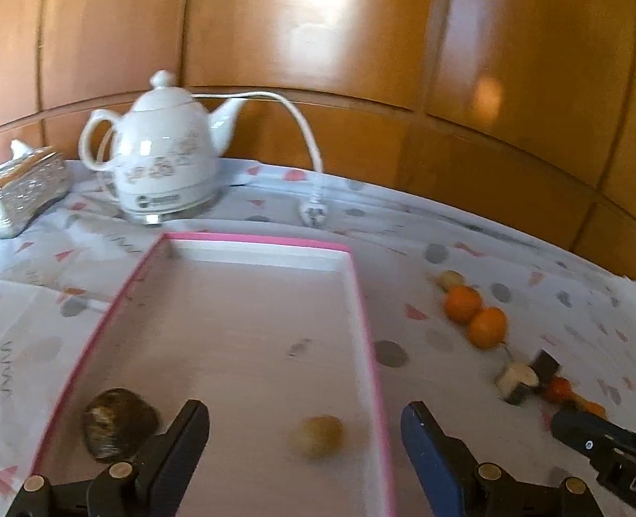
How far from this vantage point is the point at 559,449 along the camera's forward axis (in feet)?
0.587

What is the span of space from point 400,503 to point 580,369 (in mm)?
290

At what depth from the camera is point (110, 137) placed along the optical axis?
49.1 centimetres

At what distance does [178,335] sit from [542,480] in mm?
302

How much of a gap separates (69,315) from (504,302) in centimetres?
46.9

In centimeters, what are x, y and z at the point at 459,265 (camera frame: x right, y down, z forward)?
(17.7, 0.3, 37.9)

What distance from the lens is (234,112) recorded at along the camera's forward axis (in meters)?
0.388

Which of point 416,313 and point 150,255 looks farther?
point 416,313

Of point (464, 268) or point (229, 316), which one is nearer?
point (229, 316)

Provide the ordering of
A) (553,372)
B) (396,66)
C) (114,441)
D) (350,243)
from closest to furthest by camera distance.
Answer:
1. (114,441)
2. (553,372)
3. (350,243)
4. (396,66)

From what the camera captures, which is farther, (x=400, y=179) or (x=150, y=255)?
(x=400, y=179)

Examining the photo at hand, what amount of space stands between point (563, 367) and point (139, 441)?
397mm

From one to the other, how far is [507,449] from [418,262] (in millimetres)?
230

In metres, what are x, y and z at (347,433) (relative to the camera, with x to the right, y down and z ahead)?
(0.019, 0.105, 0.177)

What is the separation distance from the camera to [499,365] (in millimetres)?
255

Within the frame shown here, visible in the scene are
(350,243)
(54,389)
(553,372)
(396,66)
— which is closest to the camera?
(54,389)

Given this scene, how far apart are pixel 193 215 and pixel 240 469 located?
1.103ft

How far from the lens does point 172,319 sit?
238 millimetres

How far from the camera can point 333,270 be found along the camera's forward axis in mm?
316

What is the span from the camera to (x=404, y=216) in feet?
1.568

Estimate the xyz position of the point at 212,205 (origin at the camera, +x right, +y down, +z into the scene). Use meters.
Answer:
(-0.145, -0.077, 0.434)

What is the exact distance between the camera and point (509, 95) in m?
0.404

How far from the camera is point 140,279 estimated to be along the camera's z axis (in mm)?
249
